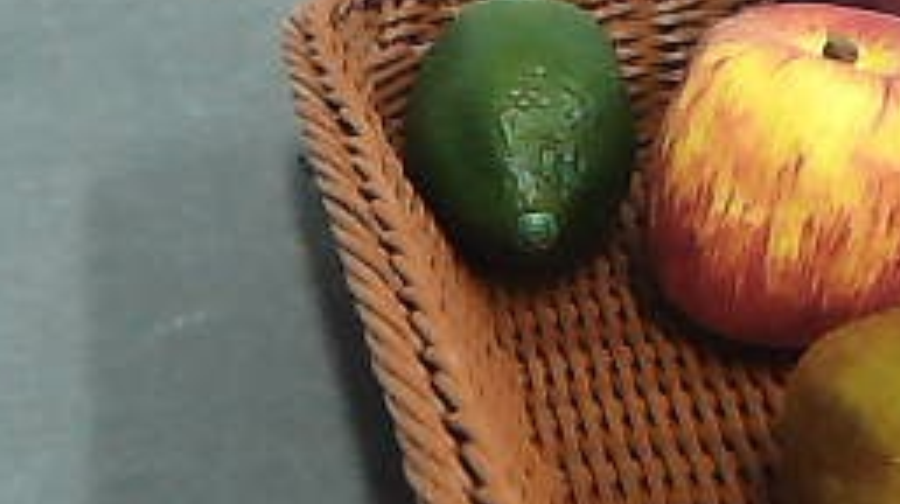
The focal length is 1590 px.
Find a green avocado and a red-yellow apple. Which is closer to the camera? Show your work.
Green avocado: pixel (523, 120), depth ≈ 36.5 cm
Red-yellow apple: pixel (824, 138), depth ≈ 31.6 cm
Compare the depths: 31.6 < 36.5
Closer to the camera: red-yellow apple
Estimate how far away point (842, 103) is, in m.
0.317
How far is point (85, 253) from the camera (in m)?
0.443
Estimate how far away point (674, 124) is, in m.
0.339
